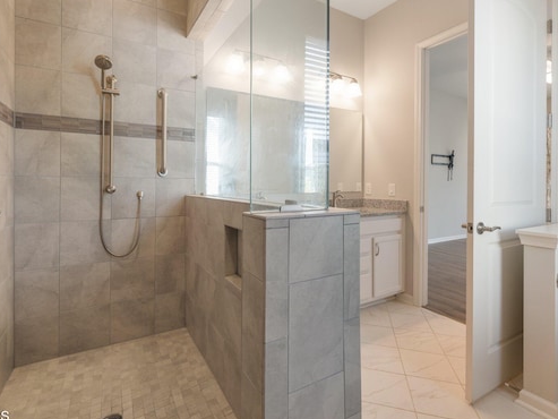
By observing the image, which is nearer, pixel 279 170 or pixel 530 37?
pixel 279 170

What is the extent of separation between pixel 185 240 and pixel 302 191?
4.40 ft

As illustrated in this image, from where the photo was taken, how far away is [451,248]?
5.11m

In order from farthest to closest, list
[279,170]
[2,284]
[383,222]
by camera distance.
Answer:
[383,222] > [2,284] > [279,170]

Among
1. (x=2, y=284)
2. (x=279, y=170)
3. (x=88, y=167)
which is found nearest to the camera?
(x=279, y=170)

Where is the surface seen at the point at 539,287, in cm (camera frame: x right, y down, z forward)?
(131, 39, 150)

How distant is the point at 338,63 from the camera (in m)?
2.95

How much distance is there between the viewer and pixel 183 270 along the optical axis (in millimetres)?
2247

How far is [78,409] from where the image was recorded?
4.72 feet

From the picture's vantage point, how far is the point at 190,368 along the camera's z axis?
178cm

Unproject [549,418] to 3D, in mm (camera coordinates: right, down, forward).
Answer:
(1299, 1000, 1462)

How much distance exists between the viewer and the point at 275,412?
40.8 inches

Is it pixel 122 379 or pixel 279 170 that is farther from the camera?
pixel 122 379

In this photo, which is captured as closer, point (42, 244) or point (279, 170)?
point (279, 170)

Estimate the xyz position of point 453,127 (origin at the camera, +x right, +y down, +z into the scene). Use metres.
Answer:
(3.47, -1.66, 5.71)

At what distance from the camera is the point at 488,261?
157cm

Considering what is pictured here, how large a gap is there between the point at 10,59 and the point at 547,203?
342cm

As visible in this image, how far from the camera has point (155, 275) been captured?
216 centimetres

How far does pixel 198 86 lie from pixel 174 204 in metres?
0.96

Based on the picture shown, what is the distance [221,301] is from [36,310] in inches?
50.8

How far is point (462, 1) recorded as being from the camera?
2265 millimetres

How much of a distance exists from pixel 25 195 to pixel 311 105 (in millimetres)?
1847

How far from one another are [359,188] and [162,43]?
233 cm
